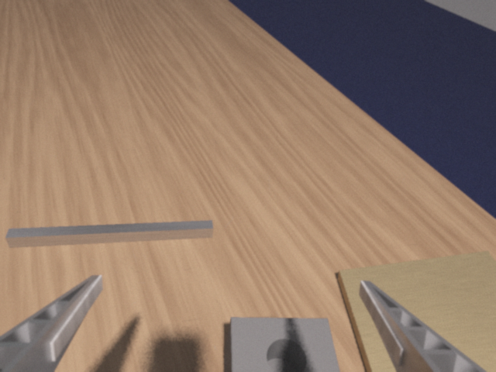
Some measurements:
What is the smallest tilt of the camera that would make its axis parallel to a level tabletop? 40°
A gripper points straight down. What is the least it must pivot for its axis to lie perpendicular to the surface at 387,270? 12°
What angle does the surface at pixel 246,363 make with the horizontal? 0°
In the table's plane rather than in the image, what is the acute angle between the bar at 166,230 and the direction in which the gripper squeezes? 10°
